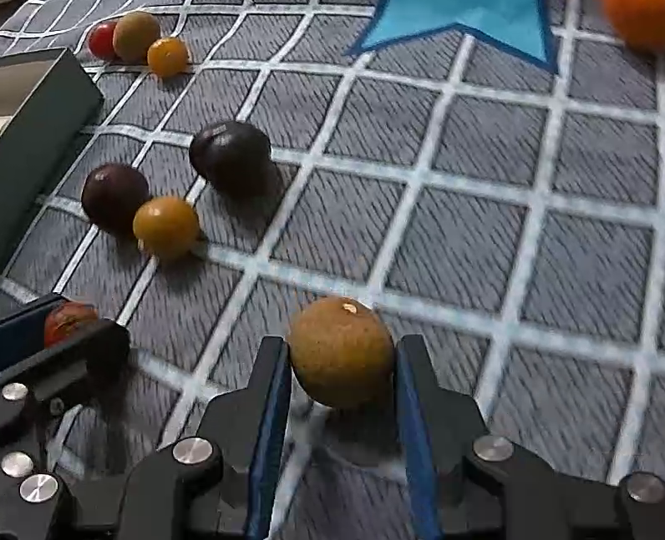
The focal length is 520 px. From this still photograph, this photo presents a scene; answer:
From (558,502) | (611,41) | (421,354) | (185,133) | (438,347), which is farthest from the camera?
(185,133)

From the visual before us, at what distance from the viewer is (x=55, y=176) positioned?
216 millimetres

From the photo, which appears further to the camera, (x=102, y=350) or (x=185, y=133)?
(x=185, y=133)

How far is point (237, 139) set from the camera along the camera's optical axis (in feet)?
0.533

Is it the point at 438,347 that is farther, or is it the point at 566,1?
the point at 566,1

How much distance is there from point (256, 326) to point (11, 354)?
0.272 feet

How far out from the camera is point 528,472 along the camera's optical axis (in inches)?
2.82

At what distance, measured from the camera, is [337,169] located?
171mm

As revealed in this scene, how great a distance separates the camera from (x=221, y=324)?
0.155 m

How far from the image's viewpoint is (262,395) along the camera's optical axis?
0.316 ft

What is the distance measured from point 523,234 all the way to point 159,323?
117mm

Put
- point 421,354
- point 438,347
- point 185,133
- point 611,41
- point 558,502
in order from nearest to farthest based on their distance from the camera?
point 558,502, point 421,354, point 438,347, point 611,41, point 185,133

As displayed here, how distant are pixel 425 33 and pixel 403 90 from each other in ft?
0.123

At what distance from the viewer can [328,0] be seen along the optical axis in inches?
8.53

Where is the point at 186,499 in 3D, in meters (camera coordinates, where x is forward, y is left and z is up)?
(0.070, 0.022, -0.035)

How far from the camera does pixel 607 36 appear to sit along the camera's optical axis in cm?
16.8

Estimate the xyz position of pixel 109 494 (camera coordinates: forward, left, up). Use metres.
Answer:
(0.073, 0.036, -0.037)

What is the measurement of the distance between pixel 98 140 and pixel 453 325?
180mm

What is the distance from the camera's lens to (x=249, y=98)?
0.659 ft

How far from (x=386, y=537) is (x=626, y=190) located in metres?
0.119

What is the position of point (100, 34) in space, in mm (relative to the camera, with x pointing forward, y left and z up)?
(241, 129, 127)

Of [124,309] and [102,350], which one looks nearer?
[102,350]

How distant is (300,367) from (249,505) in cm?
4.9
